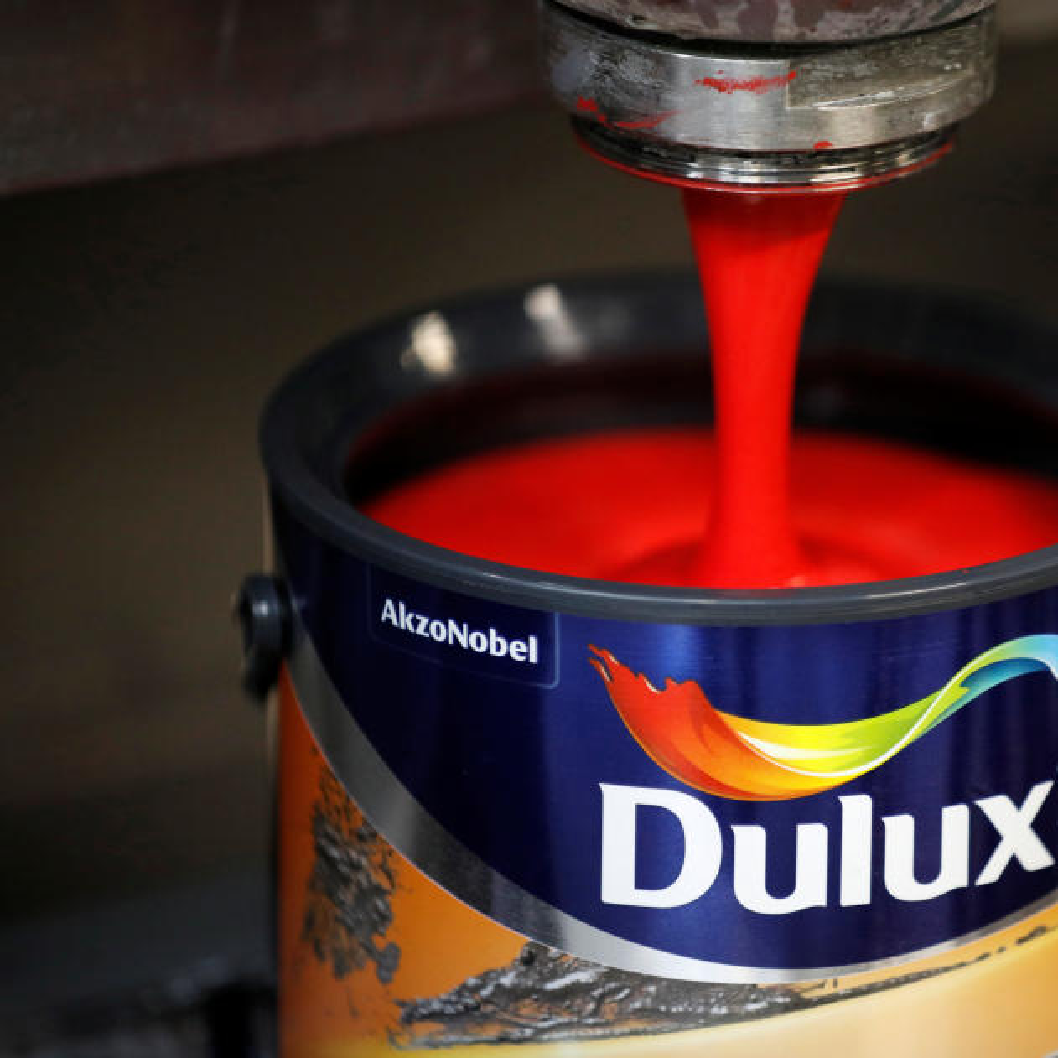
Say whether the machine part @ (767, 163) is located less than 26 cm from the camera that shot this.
Nope

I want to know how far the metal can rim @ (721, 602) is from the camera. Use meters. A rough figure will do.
0.59 m

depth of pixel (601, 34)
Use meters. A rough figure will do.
0.60 m

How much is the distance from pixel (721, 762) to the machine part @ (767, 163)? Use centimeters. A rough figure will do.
11 cm

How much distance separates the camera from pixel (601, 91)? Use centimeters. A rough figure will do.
60 cm

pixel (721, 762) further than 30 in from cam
Nope

